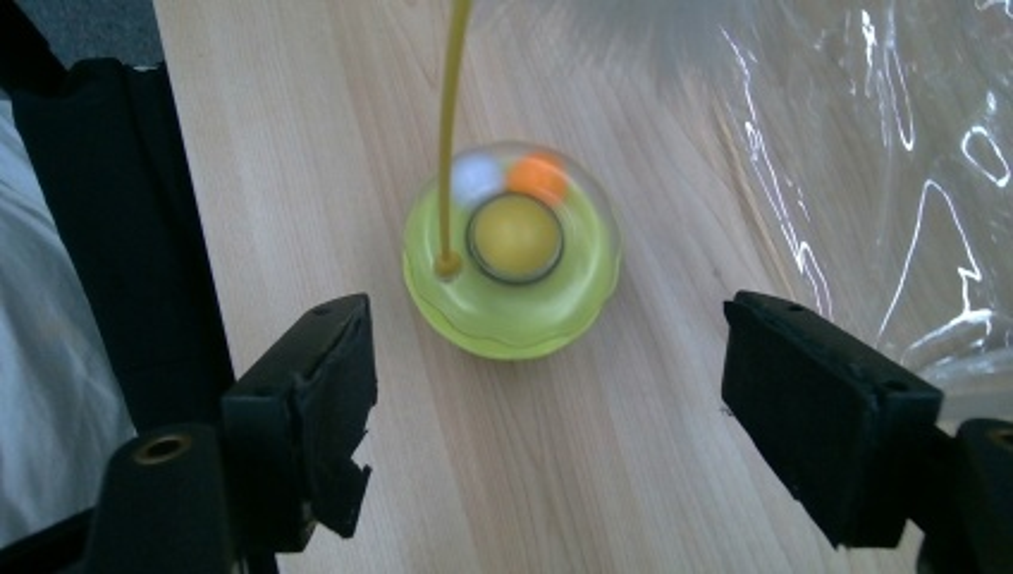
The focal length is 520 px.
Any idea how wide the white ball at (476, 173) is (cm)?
2.0 cm
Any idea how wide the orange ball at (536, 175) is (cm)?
2.2 cm
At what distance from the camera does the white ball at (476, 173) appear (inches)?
7.9 in
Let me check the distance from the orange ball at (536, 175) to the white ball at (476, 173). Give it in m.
0.023 m
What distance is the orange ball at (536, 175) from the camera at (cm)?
20.0 cm
